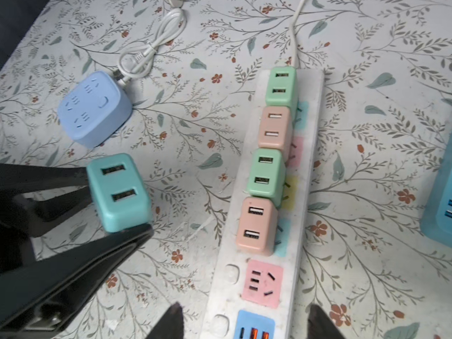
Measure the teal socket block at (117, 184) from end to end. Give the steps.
Actual size ≈ 4.4 cm
Edges: (109, 156), (129, 227)
Size in pixels = √((129 − 109)² + (227 − 156)²) = 74 px
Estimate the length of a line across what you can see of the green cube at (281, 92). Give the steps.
Actual size ≈ 2.9 cm
Edges: (266, 92), (297, 92)
Size in pixels = 297 − 266 = 31 px
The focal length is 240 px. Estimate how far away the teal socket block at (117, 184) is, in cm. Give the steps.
Distance from the camera = focal length × actual size ÷ size in pixels = 240 × 4.4 ÷ 74 = 14.3 cm
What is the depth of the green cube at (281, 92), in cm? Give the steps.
Distance from the camera = focal length × actual size ÷ size in pixels = 240 × 2.9 ÷ 31 = 22.5 cm
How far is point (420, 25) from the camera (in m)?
0.299
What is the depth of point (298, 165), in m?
0.248
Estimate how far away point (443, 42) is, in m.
0.285
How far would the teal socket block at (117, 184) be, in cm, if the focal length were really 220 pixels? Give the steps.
Distance from the camera = focal length × actual size ÷ size in pixels = 220 × 4.4 ÷ 74 = 13.1 cm
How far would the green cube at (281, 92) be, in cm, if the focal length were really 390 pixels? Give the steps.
Distance from the camera = focal length × actual size ÷ size in pixels = 390 × 2.9 ÷ 31 = 36.5 cm
